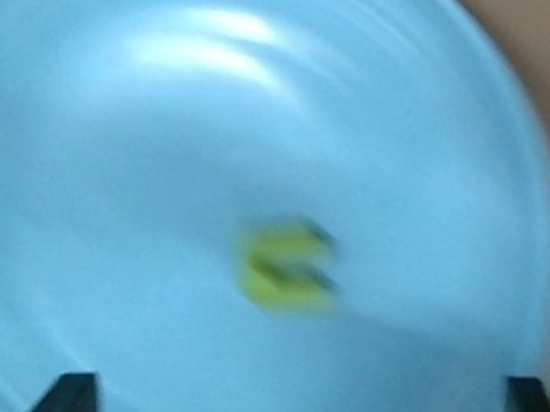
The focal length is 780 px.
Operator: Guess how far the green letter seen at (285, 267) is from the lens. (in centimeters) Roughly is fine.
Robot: I'd estimate 22 centimeters.
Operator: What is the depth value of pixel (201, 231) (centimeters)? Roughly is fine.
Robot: Around 23 centimeters.
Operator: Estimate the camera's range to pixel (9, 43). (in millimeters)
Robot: It's roughly 216 millimeters from the lens.
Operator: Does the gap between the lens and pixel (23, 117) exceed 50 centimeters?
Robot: no
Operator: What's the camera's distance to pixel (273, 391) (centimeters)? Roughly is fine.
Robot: The depth is 24 centimeters.
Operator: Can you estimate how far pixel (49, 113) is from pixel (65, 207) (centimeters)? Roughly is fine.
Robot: About 3 centimeters apart.
